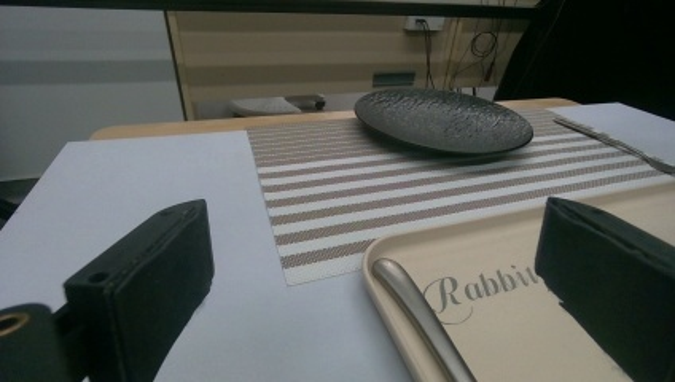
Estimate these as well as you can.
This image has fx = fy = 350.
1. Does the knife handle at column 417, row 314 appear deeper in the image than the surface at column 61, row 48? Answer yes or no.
No
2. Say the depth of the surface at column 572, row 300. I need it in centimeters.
8.0
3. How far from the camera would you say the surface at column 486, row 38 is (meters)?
1.581
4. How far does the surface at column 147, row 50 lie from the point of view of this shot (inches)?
45.5
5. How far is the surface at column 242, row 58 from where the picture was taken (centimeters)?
129.7
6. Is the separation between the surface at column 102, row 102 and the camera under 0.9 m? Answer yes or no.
No
